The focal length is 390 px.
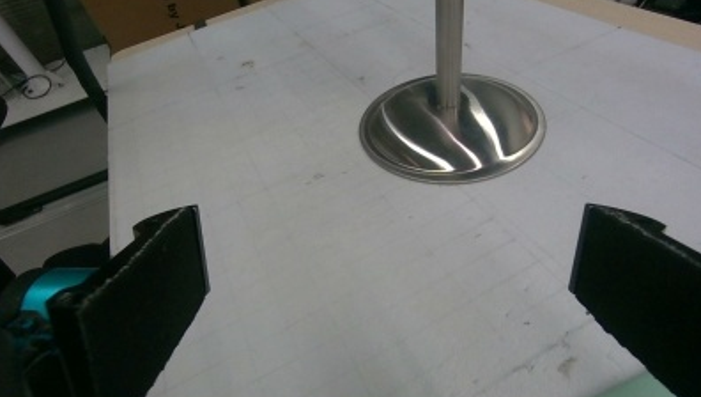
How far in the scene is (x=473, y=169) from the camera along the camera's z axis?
0.272 meters

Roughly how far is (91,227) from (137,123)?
1.071m

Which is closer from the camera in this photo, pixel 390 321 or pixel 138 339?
pixel 138 339

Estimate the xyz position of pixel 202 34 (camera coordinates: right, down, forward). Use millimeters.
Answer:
(-215, -238, 557)

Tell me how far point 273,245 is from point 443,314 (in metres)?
0.119

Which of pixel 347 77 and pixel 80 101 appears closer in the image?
pixel 347 77

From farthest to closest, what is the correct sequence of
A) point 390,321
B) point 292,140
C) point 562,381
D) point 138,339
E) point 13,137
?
point 13,137, point 292,140, point 390,321, point 562,381, point 138,339

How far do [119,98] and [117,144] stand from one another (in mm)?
108

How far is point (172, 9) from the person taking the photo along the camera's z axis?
167.3cm

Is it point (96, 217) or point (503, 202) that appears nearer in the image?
point (503, 202)

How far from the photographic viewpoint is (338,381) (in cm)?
19.0

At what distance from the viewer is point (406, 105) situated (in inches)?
13.29

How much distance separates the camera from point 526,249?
225 millimetres

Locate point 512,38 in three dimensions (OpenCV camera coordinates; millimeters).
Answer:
(169, -168, 403)

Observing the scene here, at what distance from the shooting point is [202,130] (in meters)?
0.377

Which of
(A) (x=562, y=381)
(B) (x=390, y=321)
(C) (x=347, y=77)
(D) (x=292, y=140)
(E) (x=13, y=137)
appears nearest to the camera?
(A) (x=562, y=381)

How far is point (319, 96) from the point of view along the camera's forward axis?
0.383 m

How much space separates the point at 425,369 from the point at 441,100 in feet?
0.668

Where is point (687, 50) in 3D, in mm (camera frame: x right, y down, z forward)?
(293, -128, 336)

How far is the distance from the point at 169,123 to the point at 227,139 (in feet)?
0.282

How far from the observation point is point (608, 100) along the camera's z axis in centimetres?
30.7

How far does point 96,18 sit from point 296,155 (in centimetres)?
173.8

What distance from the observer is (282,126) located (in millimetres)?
357
